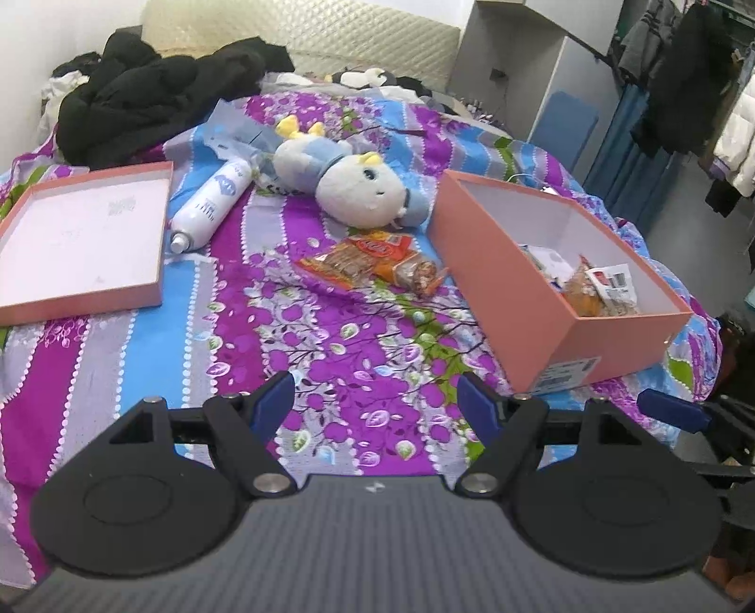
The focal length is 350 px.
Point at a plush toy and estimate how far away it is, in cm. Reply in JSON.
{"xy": [357, 190], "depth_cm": 48.8}
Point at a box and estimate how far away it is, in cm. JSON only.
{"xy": [546, 350], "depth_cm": 31.0}
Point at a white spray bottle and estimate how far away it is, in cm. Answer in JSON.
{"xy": [197, 220], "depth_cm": 39.9}
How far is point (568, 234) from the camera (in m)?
0.638
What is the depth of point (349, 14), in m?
1.496
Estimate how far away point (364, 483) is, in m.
0.060
